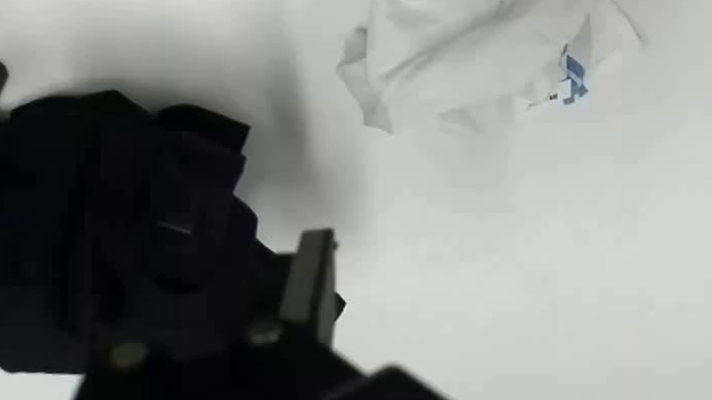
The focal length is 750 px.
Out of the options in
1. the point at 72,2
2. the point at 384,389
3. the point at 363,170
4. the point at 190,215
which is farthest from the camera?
the point at 363,170

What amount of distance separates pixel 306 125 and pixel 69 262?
0.28 metres

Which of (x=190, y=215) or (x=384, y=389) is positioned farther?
(x=190, y=215)

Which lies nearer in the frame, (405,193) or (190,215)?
(190,215)

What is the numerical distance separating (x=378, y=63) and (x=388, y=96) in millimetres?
28

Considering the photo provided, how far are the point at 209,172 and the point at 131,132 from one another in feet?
0.20

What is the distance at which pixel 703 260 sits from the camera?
0.75 meters

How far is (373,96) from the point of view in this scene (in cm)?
60.8

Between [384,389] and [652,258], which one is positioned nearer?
[384,389]

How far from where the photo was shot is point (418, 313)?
0.76 m

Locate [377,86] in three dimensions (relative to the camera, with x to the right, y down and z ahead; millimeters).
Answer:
(17, -91, 591)

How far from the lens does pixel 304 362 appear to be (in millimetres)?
111

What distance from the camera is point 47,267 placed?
432mm

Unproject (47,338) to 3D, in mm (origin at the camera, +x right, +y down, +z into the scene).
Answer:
(-172, 77, 432)

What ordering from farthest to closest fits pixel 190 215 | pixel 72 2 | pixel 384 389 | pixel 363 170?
pixel 363 170 → pixel 72 2 → pixel 190 215 → pixel 384 389

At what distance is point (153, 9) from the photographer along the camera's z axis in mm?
626

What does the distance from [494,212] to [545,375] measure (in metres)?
0.21

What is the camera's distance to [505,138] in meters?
0.68

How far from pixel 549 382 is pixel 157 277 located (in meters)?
0.52

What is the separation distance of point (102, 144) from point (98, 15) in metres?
0.19

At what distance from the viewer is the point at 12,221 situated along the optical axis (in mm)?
441

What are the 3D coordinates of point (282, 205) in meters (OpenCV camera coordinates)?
(-0.068, 0.004, 0.703)

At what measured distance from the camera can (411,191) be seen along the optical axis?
69.9 cm
